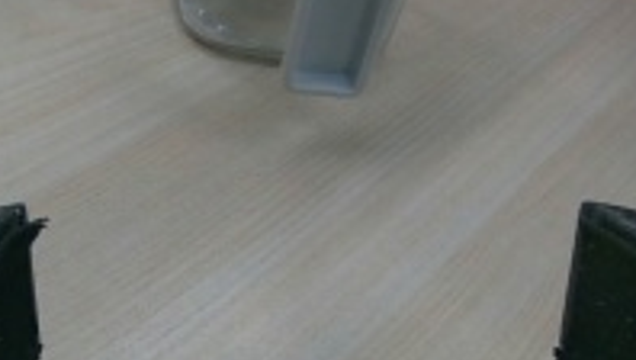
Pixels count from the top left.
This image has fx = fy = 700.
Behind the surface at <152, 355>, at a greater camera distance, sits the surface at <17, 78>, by 46 mm.
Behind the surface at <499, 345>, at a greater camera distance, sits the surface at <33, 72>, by 26 mm.
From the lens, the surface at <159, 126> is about 195 mm away.
